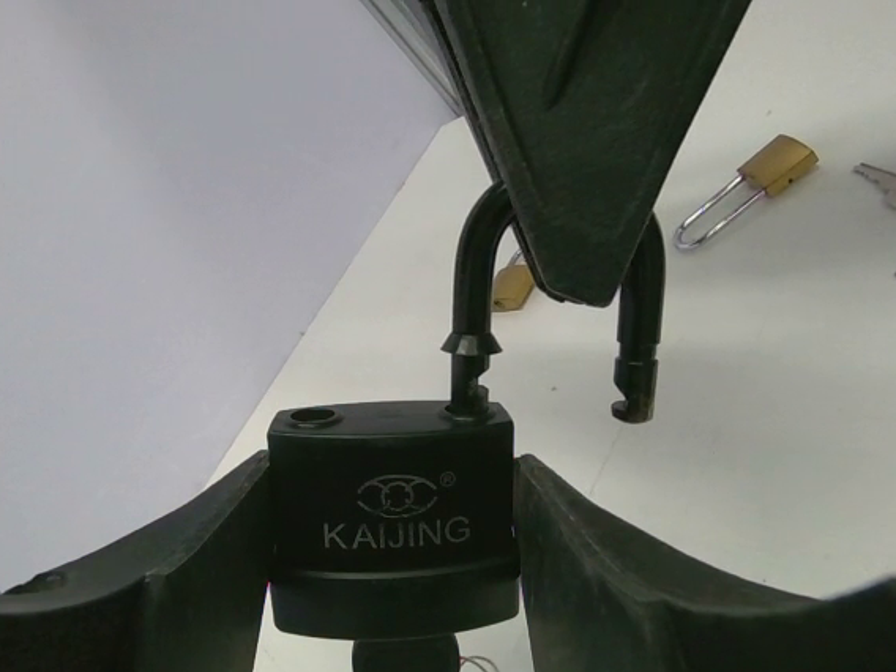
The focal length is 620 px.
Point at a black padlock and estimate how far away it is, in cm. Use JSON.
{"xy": [393, 492], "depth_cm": 12.5}
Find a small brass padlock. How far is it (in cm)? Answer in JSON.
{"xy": [784, 158], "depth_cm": 30.5}
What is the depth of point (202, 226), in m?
0.622
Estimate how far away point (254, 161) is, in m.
0.647
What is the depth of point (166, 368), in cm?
61.4
